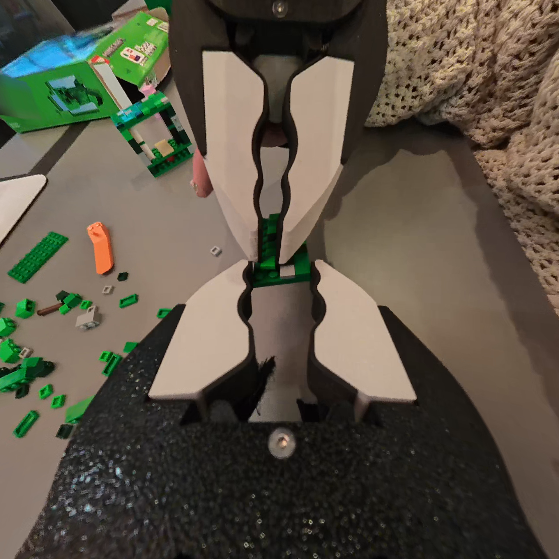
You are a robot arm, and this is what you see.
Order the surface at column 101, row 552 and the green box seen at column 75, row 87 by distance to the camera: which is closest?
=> surface at column 101, row 552
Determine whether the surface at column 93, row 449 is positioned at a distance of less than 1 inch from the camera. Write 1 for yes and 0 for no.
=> 0
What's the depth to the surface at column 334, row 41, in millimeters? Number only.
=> 99
